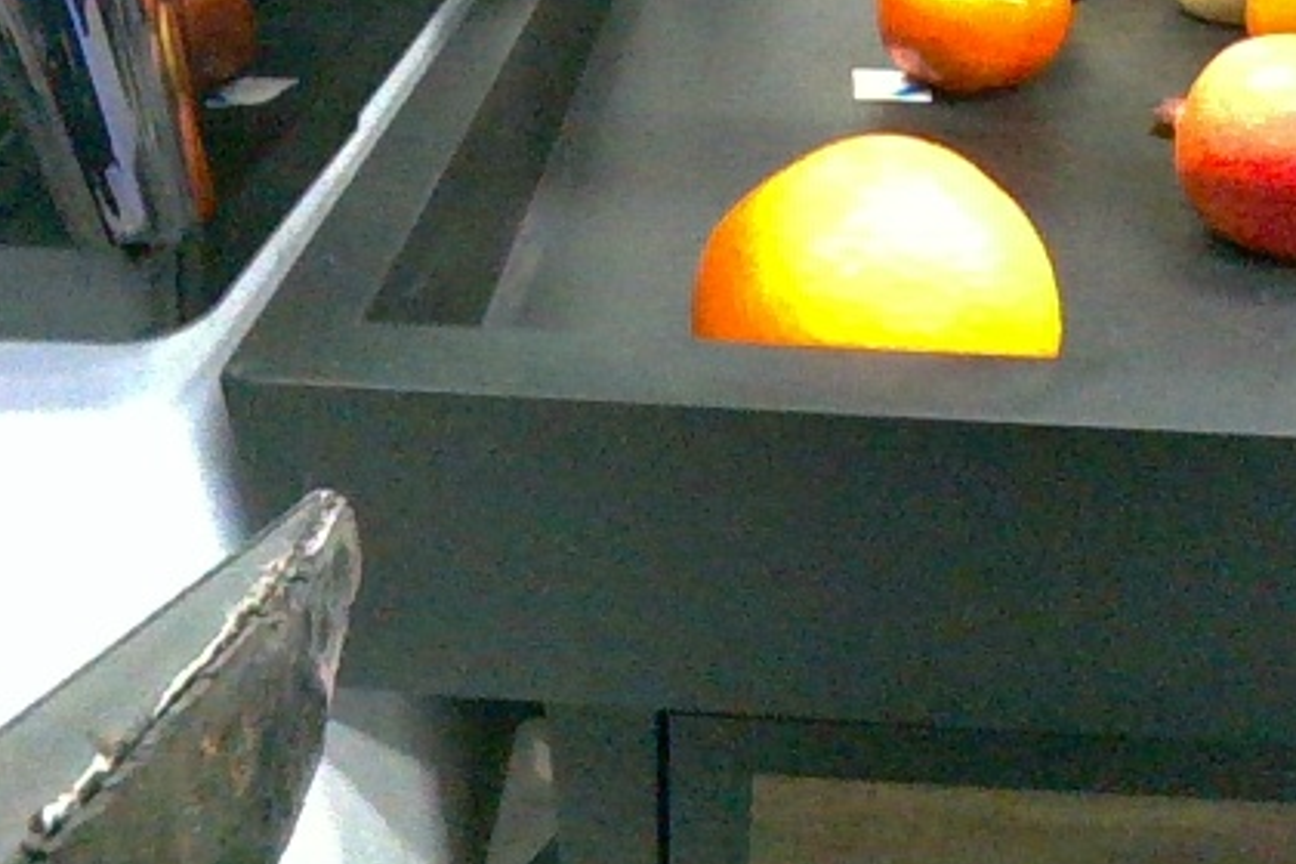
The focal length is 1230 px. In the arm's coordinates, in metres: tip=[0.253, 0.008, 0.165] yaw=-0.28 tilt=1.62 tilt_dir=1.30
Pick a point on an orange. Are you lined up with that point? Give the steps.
Orange: pixel (880, 242)
Where the gripper would land if lowered vertically: below the image
Error right in the image ~ 0.027 m
Error up in the image ~ 0.174 m
Image right, in the arm's axes = (cos(yaw), sin(yaw)) = (cos(-0.28), sin(-0.28)) = (0.961, -0.276)
Image up, in the arm's axes = (-sin(yaw), cos(yaw)) = (0.276, 0.961)
Move = error right * image right + error up * image up = 0.027 * (0.961, -0.276) + 0.174 * (0.276, 0.961) = (0.074, 0.160) m
New position = tip + move = (0.253, 0.008) + (0.074, 0.160) = (0.327, 0.168) m
Distance to move = sqrt(0.074**2 + 0.160**2) = 0.176 m
Lined up (within 0.02 m)? 0.176 >= 0.02, so no
